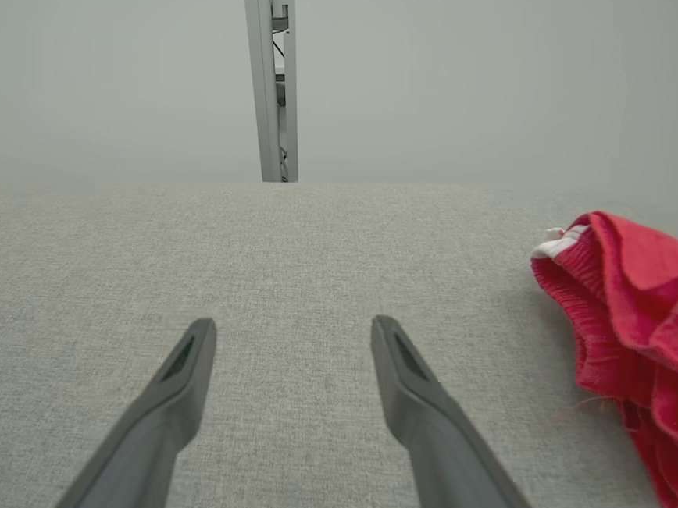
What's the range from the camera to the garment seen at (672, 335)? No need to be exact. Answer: 125 mm
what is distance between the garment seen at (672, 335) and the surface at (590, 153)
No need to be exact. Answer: 603 mm
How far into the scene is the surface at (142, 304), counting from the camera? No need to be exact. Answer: 218 mm
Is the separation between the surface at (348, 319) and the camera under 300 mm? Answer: yes
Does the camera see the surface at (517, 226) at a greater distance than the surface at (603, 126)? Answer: no
